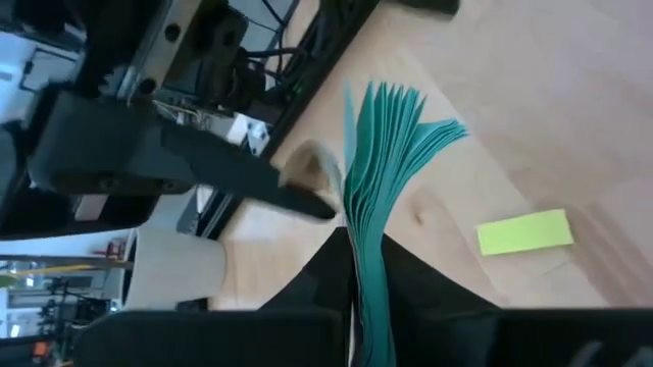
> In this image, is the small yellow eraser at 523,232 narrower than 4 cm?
Yes.
